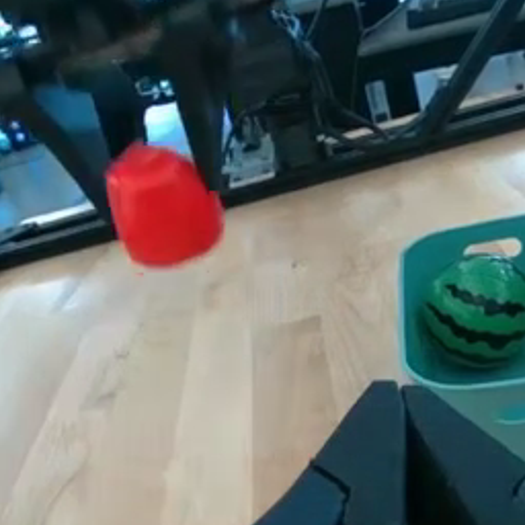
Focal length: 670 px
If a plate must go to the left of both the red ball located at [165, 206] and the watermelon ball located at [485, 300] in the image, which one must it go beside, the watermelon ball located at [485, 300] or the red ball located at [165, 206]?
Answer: the red ball
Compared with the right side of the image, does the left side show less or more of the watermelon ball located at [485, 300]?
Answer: less
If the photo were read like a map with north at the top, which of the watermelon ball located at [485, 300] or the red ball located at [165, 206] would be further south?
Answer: the watermelon ball
